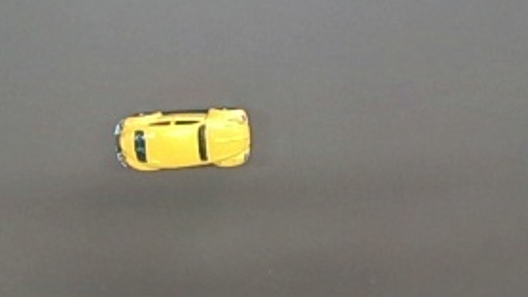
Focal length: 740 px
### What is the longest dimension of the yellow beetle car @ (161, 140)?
0.107 metres

